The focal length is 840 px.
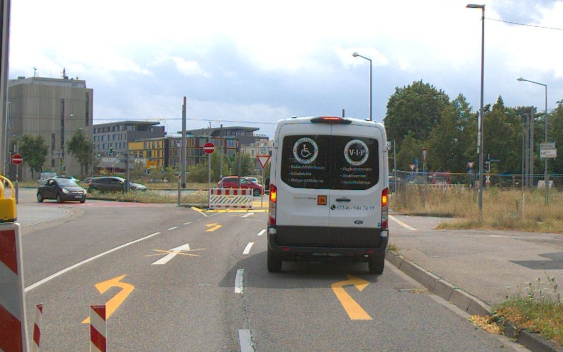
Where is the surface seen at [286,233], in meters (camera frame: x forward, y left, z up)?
(12.98, -0.08, -0.85)

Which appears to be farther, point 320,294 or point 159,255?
point 159,255

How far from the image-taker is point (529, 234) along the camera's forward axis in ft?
72.5

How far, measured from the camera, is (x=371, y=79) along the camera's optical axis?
2306 inches

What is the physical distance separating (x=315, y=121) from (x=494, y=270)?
366 cm

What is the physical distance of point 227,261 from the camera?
15862mm

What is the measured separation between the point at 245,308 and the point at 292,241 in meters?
2.77

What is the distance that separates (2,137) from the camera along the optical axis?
4.95 metres

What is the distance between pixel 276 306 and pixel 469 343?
303 centimetres

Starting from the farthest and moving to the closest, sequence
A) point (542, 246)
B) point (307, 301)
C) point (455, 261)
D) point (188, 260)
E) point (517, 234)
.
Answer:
point (517, 234)
point (542, 246)
point (188, 260)
point (455, 261)
point (307, 301)

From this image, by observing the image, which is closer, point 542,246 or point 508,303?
point 508,303

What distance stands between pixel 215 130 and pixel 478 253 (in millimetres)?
29734

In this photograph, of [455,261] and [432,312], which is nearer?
[432,312]

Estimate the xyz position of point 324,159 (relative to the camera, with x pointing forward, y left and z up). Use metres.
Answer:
(13.07, -0.67, 0.25)

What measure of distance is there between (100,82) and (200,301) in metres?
6.27

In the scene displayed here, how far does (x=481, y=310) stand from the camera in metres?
9.73

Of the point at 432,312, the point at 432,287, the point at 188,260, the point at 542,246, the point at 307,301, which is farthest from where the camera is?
the point at 542,246

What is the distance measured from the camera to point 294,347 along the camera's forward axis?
26.2 ft

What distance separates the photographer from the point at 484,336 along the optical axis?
8496 millimetres

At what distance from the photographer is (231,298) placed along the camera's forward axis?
36.4 ft

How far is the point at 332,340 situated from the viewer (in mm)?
8188

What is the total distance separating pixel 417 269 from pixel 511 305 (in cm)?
473

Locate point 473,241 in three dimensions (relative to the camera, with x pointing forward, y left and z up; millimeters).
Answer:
(18836, -4376, -1425)
